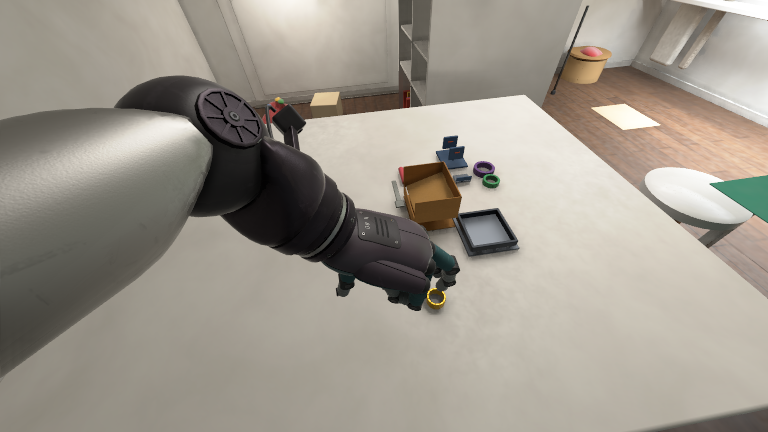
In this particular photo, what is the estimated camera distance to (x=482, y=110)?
1.433m

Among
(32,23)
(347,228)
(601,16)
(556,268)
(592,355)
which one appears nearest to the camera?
(347,228)

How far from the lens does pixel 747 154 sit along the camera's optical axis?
2309 mm

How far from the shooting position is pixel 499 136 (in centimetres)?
125.6

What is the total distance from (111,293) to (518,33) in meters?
2.016

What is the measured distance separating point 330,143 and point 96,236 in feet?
4.119

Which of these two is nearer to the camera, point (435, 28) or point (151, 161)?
point (151, 161)

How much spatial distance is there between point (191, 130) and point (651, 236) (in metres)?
1.160

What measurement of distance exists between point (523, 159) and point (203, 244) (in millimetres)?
1244

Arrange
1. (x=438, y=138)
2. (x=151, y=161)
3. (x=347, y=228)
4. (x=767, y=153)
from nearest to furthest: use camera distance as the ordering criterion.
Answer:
(x=151, y=161)
(x=347, y=228)
(x=438, y=138)
(x=767, y=153)

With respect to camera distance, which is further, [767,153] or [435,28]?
[767,153]

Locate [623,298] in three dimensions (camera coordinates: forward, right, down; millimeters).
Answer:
(707, 624, 215)

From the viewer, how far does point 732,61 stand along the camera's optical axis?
2.755 meters

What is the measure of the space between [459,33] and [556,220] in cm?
121.7

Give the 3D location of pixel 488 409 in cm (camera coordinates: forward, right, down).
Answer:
(56.1, 21.6, 40.0)

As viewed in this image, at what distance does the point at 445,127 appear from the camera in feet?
4.375

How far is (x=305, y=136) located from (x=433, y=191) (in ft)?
2.526

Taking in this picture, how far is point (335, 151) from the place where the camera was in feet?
4.055

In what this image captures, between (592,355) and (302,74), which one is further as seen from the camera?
(302,74)

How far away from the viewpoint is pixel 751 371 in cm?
58.4

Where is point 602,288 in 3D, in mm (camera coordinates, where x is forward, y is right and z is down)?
(728, 586, 194)

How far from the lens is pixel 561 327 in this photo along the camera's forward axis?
2.181 feet

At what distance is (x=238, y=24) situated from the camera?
2796 mm
